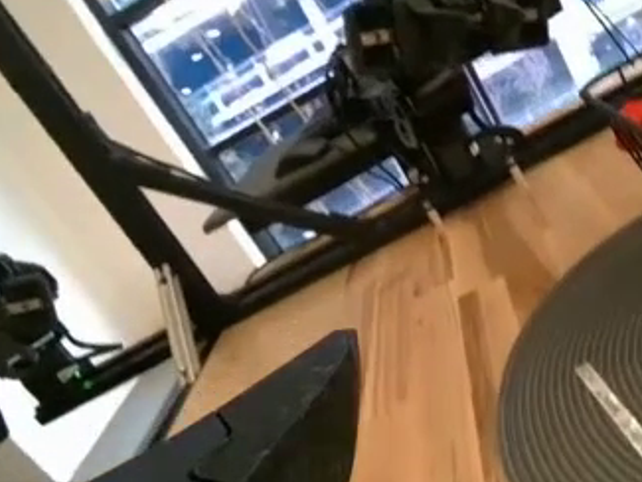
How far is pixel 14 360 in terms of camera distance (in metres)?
0.846

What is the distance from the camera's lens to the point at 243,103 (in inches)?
154.59

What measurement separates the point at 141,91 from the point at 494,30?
3.448 m

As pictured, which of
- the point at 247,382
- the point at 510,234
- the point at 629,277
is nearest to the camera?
the point at 629,277

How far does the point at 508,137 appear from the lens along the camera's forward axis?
2.462ft

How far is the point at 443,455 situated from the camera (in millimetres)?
380

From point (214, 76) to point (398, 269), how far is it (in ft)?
11.193

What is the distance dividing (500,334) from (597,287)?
0.257 ft

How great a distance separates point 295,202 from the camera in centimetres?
119.7

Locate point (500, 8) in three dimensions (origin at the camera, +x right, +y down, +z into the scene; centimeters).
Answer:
(15.7, -20.4, 54.4)

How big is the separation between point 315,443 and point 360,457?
37.2 centimetres

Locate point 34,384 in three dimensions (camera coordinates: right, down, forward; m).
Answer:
(-0.352, 0.181, 0.892)

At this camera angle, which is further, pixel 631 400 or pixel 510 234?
pixel 510 234

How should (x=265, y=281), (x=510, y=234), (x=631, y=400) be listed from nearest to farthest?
(x=631, y=400), (x=510, y=234), (x=265, y=281)

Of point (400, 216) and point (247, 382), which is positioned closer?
point (247, 382)

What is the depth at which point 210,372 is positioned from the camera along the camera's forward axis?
2.417ft

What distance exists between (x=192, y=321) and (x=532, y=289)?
18.94 inches

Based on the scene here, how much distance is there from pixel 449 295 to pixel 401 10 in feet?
0.821

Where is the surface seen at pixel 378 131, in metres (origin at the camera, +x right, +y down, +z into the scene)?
(0.104, -0.192, 1.127)

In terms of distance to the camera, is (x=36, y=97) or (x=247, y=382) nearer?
(x=247, y=382)

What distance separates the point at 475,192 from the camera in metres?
0.735

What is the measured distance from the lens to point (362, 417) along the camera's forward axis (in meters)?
0.472

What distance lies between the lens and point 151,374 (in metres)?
0.860
